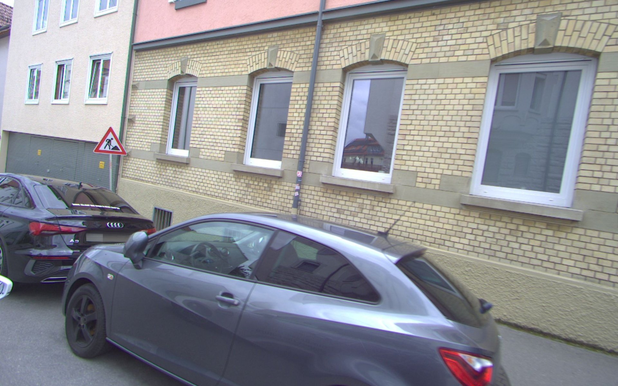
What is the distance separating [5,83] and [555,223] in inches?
962

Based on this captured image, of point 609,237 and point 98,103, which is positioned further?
point 98,103

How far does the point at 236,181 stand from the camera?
6.96 metres

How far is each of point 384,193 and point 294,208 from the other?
174 cm

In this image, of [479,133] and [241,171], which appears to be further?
[241,171]

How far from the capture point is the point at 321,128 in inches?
233

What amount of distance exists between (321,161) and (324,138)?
398 millimetres

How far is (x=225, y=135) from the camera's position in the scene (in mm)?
7168

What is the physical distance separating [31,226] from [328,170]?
4217 mm

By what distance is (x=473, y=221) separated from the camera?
459cm

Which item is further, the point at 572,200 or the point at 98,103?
the point at 98,103

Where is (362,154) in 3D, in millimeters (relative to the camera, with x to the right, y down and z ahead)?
(1830, -1607, 11207)

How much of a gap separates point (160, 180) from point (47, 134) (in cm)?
726

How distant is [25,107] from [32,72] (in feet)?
4.62

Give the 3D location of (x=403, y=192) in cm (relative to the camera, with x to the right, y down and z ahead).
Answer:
(149, -14, 505)

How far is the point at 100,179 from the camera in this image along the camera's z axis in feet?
33.8

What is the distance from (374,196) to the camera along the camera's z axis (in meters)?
5.33

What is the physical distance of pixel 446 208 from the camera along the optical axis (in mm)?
4774

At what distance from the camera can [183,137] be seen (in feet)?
34.2

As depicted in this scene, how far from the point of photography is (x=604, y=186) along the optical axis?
12.6ft

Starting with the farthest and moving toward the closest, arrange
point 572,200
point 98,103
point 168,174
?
point 98,103
point 168,174
point 572,200

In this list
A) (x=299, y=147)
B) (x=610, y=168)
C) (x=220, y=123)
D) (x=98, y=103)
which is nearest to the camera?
(x=610, y=168)

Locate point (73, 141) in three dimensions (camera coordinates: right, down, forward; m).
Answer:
(-8.57, -2.10, 11.47)
